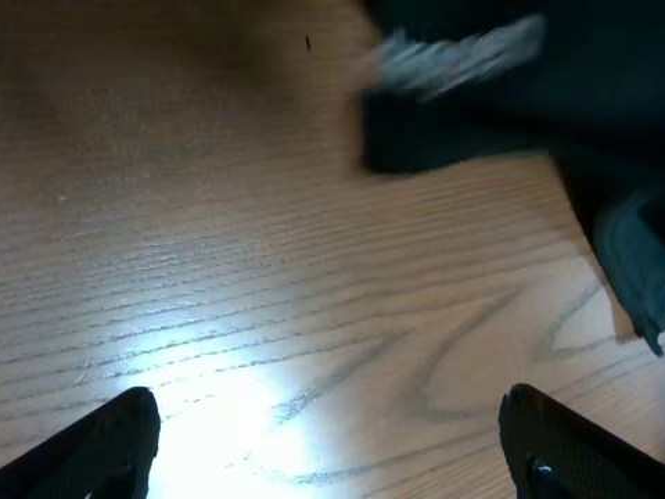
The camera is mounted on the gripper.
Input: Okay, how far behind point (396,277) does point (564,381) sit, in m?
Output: Point (564,381) is 0.064 m farther back.
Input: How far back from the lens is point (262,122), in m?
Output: It's 0.189 m away.
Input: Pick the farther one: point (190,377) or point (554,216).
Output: The more distant is point (554,216).
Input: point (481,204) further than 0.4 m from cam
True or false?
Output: false
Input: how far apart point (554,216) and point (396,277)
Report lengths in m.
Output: About 0.111 m, straight-line.
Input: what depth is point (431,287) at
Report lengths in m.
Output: Around 0.238 m.
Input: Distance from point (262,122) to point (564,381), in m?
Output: My estimate is 0.250 m.
